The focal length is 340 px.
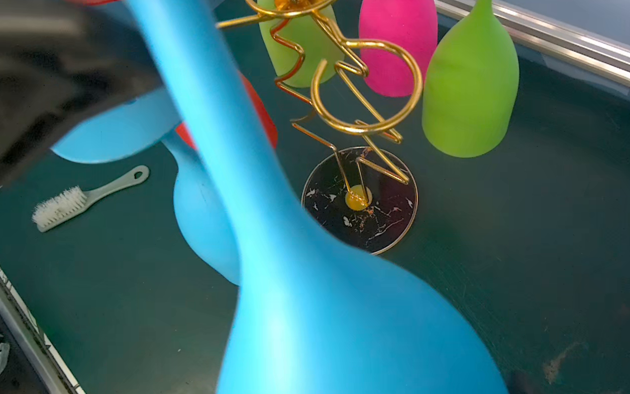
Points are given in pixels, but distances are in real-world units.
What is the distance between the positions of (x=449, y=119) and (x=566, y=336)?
0.875 feet

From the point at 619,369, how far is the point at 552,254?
0.124 meters

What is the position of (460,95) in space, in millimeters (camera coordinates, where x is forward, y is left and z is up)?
(248, -113, 73)

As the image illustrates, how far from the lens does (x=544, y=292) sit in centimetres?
35.3

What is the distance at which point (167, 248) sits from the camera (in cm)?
50.4

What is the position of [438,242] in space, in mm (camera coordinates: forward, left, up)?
(410, -158, -54)

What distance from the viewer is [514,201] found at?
40.8 cm

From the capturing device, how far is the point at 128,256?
514mm

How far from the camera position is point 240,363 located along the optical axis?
62 millimetres

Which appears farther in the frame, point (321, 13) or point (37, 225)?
point (37, 225)

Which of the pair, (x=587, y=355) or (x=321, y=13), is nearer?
(x=321, y=13)

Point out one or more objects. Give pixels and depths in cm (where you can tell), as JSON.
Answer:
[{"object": "brush", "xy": [86, 198], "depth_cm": 57.0}, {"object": "wine glass rack", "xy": [352, 95]}]

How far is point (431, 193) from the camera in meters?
0.442

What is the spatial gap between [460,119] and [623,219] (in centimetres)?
29.3

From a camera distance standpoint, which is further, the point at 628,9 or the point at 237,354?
the point at 628,9

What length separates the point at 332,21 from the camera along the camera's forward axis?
22.3cm

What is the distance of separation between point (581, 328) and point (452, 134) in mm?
257

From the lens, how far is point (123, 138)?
15.5 centimetres
